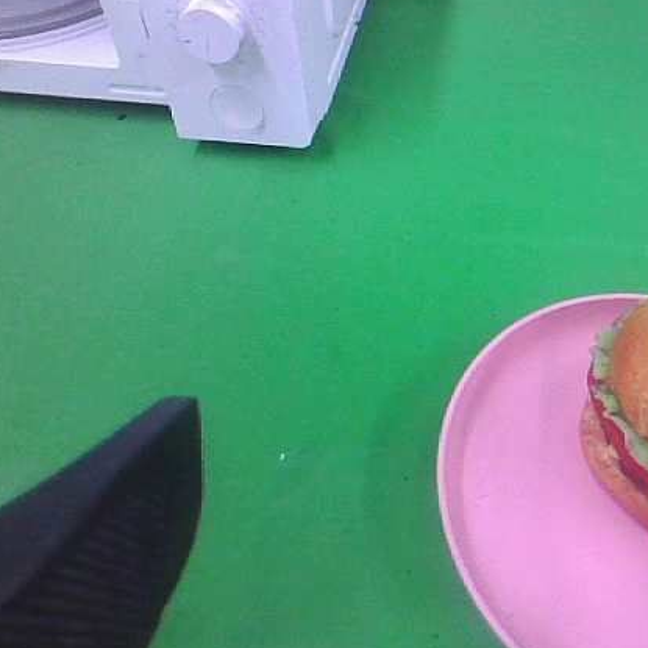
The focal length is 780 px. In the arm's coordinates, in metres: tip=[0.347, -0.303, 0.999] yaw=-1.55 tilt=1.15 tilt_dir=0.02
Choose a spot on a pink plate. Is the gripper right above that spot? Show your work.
Pink plate: at (517, 517)
Spot straight below the gripper: below the image
Gap right in the image ≈ 0.045 m
Gap up in the image ≈ 0.114 m
Image right, in the arm's axes = (cos(yaw), sin(yaw)) = (cos(-1.55), sin(-1.55)) = (0.021, -1.000)
Image up, in the arm's axes = (-sin(yaw), cos(yaw)) = (1.000, 0.021)
Move = gap right × image right + gap up × image up = 0.045 × (0.021, -1.000) + 0.114 × (1.000, 0.021) = (0.115, -0.043) m
New position = tip + move = (0.347, -0.303) + (0.115, -0.043) = (0.462, -0.346) m
Length of the move = √(0.115² + (-0.043)²) = 0.123 m
Lined up (within 0.02 m)? 0.123 ≥ 0.02, so no
